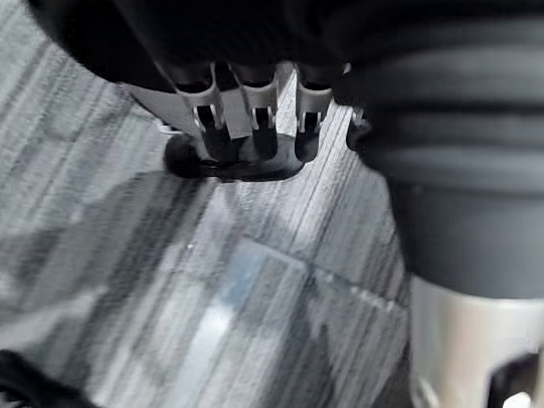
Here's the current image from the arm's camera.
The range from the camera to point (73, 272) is 49.9 cm.
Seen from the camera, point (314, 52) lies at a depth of 7.2 cm.
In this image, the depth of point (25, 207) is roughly 49.9 cm.
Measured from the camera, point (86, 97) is 52.3 cm away.
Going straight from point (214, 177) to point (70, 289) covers 29.1 cm.
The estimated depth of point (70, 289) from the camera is 49.6 cm.
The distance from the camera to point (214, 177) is 52.1 cm.
